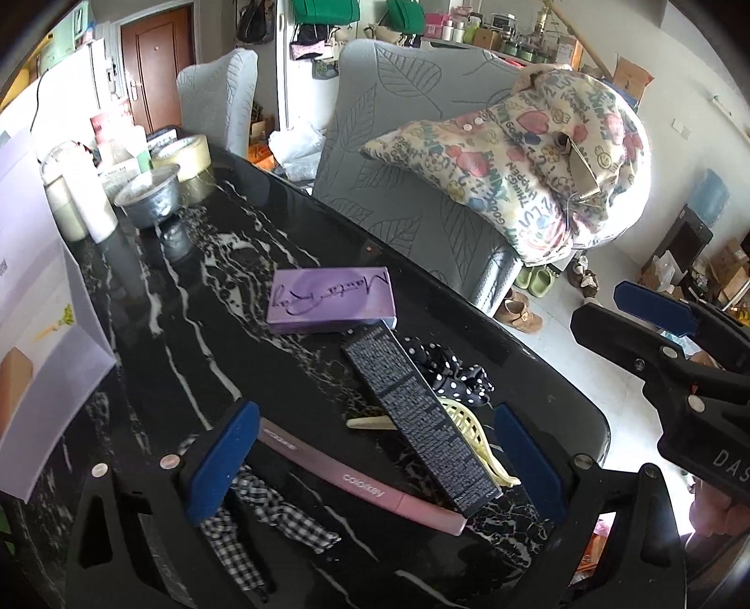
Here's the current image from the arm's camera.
> which way does the polka-dot scrunchie need to move to get to the checked cloth at (290, 524)? left or right?
left
> If the checked cloth at (290, 524) is your reference, is the long black box at (417, 417) up or down in this image?
up
> Which direction, right or left, gets the purple box at (328, 300) over to the polka-dot scrunchie?
right
